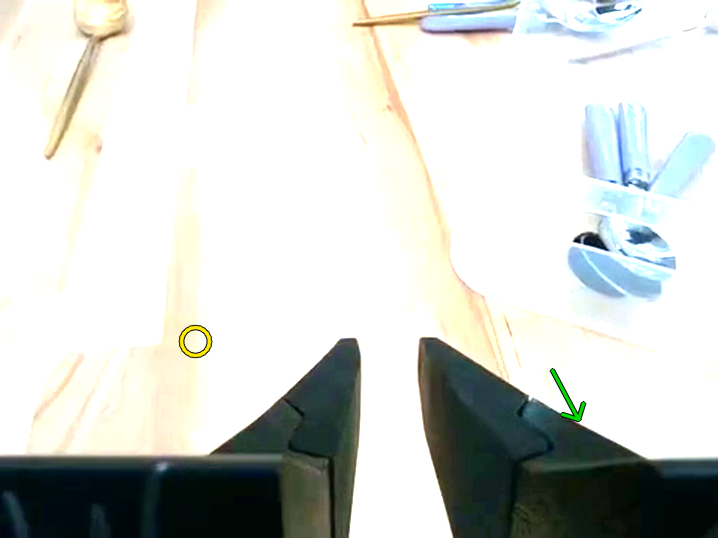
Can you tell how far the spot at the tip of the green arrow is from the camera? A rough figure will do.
approx. 189 mm
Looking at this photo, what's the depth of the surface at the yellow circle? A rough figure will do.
approx. 205 mm
